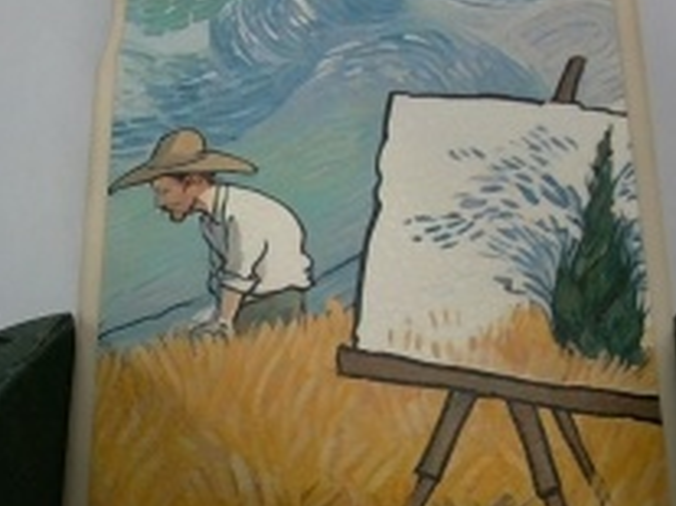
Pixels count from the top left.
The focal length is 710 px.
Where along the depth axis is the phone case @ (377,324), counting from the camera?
About 8.3 cm.
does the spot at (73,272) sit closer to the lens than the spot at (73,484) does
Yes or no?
No.
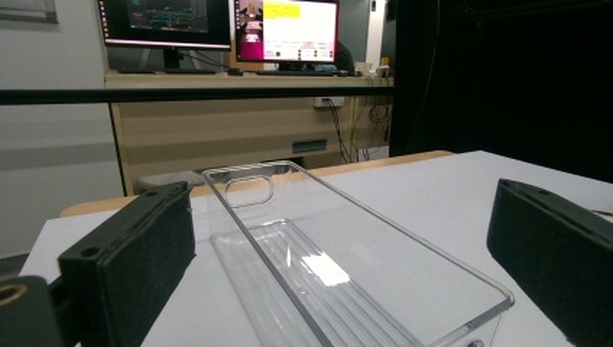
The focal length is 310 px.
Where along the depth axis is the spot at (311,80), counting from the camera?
About 162.2 cm.
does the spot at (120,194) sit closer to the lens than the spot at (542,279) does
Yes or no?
No.
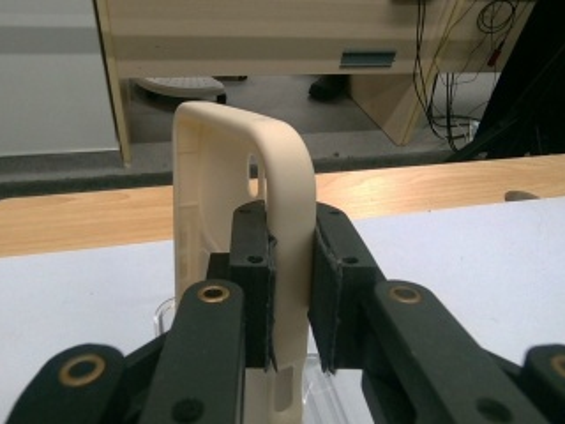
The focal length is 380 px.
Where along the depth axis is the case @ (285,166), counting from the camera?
About 9.4 cm.
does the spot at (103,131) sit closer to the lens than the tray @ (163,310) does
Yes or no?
No.
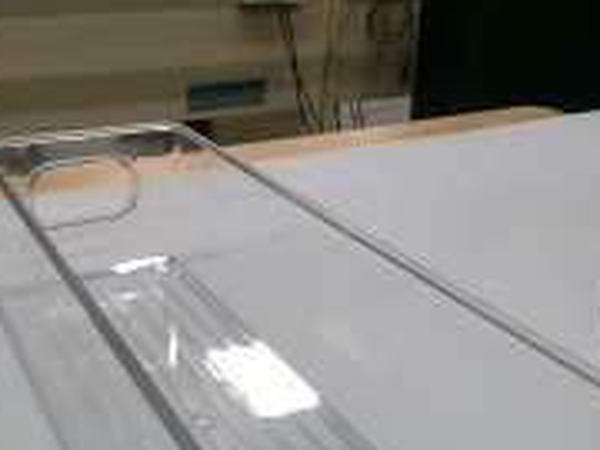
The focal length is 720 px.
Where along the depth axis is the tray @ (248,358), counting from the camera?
About 29.6 cm.
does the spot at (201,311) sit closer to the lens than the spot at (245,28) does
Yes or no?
Yes.
